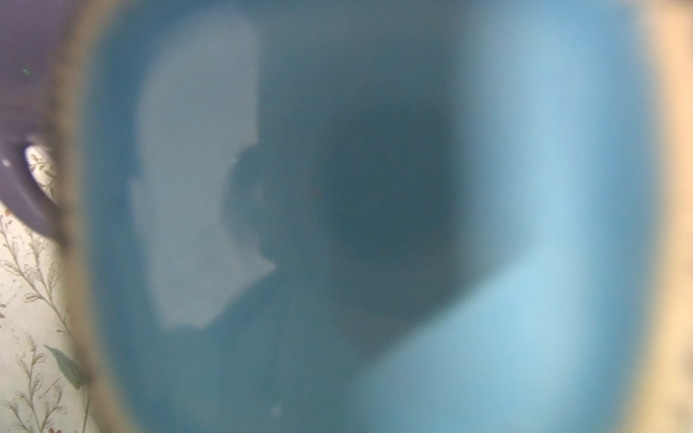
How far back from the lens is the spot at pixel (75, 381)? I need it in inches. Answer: ~6.3 inches
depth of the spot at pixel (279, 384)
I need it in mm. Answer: ~138 millimetres
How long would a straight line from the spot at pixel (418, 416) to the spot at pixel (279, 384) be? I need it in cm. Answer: ~7.7 centimetres
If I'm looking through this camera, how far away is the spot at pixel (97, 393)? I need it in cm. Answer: ~16.1 centimetres
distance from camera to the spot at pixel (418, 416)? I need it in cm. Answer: ~12.6 centimetres
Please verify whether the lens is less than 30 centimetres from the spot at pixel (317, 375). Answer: Yes
